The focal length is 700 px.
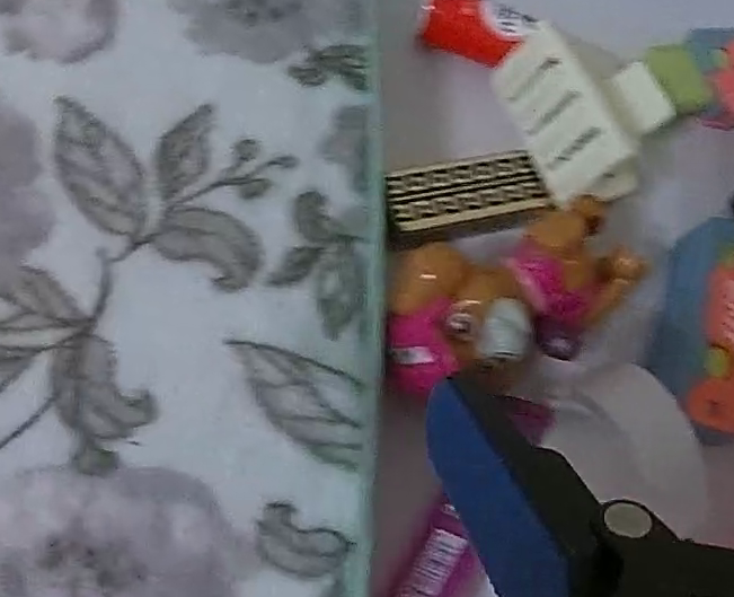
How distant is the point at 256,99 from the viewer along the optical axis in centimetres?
22.5

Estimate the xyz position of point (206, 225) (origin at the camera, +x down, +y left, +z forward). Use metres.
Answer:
(-0.022, 0.049, 0.209)

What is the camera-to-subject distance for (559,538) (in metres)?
0.08

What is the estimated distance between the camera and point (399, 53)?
0.24 metres

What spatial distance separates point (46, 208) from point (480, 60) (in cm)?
15.5

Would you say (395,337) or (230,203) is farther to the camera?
(230,203)

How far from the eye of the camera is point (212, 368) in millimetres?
197

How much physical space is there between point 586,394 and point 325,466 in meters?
0.07

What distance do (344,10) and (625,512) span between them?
211 mm

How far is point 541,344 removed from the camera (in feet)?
0.63

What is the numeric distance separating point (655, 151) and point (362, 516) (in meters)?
0.17

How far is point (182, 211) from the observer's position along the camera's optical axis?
0.21 meters

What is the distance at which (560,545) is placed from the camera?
0.262ft

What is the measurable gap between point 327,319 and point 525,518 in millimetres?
127

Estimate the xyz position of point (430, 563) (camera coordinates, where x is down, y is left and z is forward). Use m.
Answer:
(0.075, -0.021, 0.188)

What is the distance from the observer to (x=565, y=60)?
192 mm

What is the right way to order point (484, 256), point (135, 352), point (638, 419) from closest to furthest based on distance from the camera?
point (638, 419), point (135, 352), point (484, 256)

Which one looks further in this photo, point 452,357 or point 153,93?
point 153,93

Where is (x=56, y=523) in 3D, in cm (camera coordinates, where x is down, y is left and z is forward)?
(6.6, 8.3, 17.5)

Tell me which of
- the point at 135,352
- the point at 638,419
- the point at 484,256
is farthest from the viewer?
the point at 484,256

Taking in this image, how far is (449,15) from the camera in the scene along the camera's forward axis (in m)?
0.22

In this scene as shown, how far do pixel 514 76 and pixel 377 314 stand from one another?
0.294ft

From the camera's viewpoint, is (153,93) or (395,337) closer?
(395,337)
